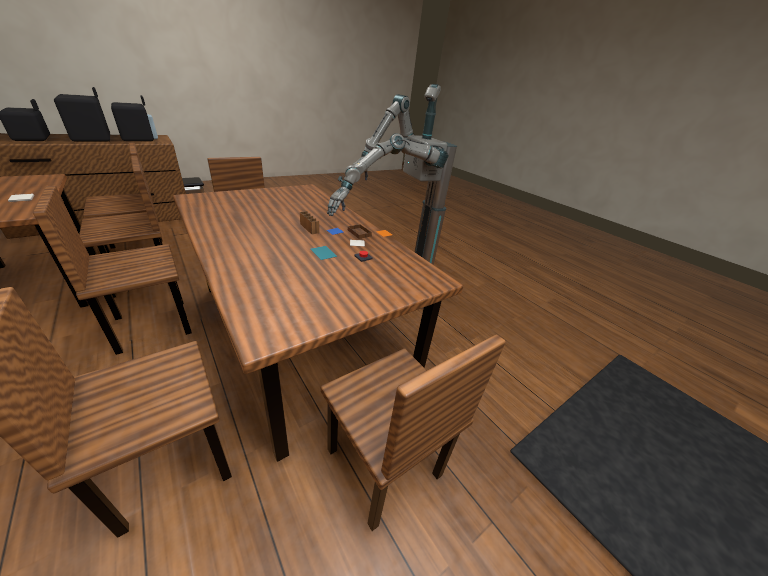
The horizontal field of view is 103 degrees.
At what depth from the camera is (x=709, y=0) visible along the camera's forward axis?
3692 millimetres

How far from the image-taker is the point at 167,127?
4.097 metres

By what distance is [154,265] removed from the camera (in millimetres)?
1823

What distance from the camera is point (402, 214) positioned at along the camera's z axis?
4.305 meters

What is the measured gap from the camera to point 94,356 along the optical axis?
1795 millimetres

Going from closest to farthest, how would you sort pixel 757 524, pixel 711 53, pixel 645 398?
pixel 757 524 < pixel 645 398 < pixel 711 53

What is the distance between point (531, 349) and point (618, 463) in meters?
0.820

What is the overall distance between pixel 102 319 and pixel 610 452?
2804 millimetres

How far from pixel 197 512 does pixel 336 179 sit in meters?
5.071

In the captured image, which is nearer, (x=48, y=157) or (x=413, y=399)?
(x=413, y=399)

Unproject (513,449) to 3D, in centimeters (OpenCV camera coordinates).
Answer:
(65.6, 81.8, 155.6)

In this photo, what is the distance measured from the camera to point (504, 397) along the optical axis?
1.852m

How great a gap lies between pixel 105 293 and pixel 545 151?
6.483 metres

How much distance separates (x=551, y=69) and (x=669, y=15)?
1516 millimetres

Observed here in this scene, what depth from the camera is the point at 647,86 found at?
14.158 feet

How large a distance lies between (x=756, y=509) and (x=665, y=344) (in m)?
1.275

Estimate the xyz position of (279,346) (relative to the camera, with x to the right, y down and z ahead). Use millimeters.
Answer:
(-344, 193, 1013)

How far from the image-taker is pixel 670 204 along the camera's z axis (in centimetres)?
442.6

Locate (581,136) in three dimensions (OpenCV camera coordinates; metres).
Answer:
(3.284, -2.519, 5.109)

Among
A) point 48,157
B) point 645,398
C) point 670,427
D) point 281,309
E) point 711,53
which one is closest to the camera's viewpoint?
point 281,309

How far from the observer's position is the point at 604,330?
2.521 metres

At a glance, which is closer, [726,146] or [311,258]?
[311,258]
